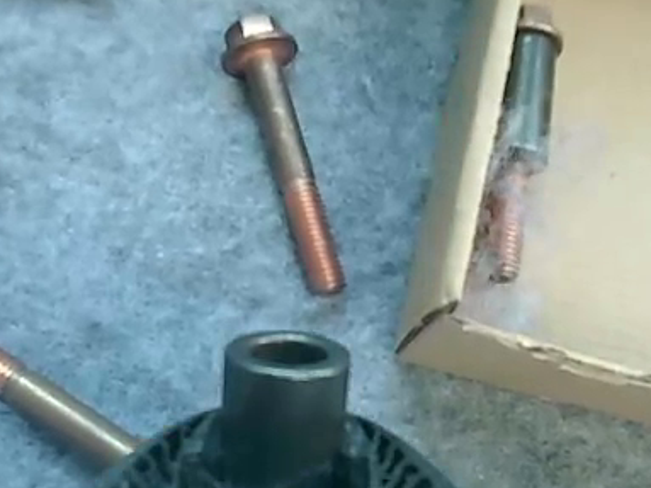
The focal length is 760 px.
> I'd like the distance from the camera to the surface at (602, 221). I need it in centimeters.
Roughly 20.9 centimeters
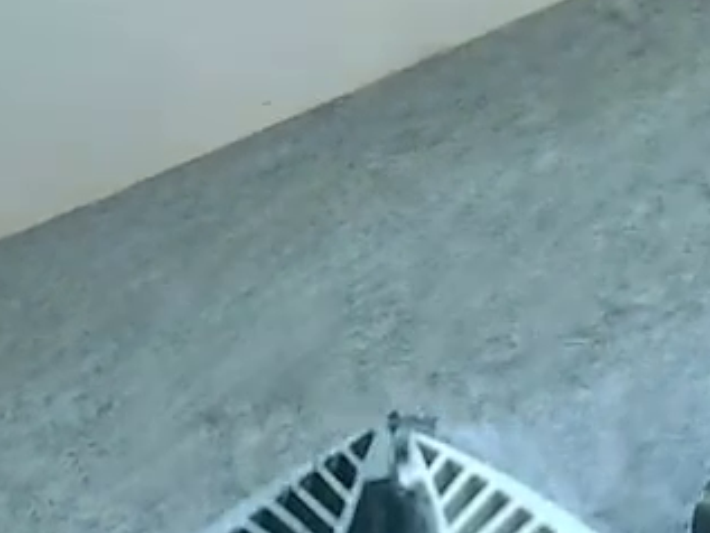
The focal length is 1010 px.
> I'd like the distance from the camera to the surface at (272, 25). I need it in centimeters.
Roughly 48.8 centimeters
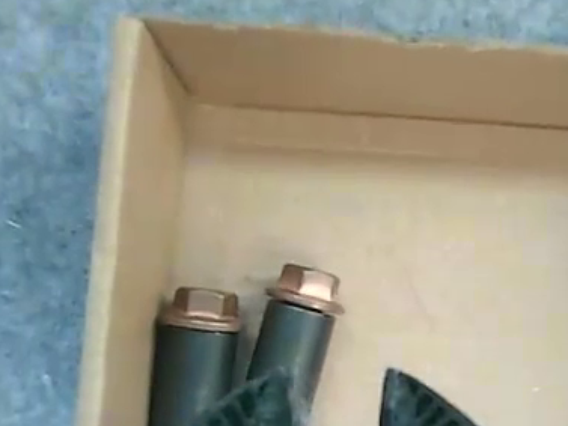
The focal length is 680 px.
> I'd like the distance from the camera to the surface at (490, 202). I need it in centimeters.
Roughly 18.6 centimeters
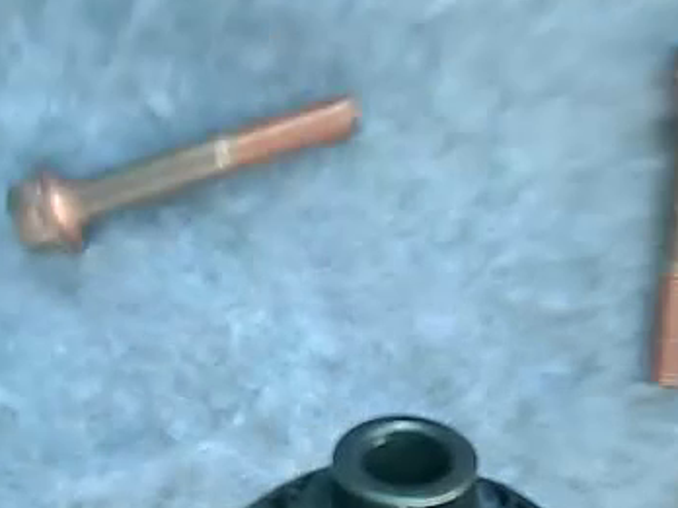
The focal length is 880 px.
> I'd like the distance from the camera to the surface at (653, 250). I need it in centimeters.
Roughly 19.5 centimeters
